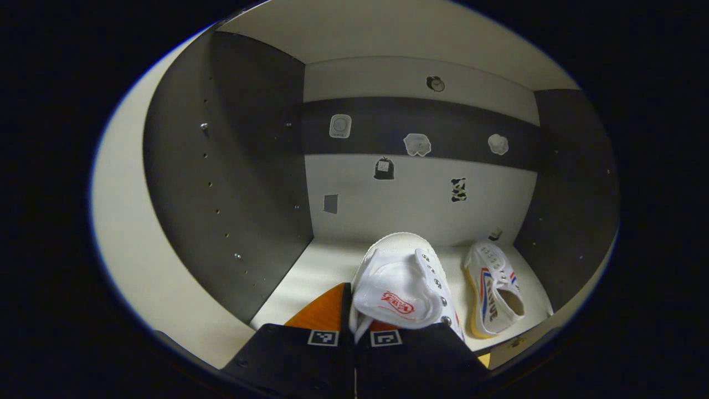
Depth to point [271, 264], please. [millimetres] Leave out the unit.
234
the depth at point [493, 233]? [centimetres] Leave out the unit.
30
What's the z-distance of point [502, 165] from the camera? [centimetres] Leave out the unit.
24
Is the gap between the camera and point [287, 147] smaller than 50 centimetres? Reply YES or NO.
YES
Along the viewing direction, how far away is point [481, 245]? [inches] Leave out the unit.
10
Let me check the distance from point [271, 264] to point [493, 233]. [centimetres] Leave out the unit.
44
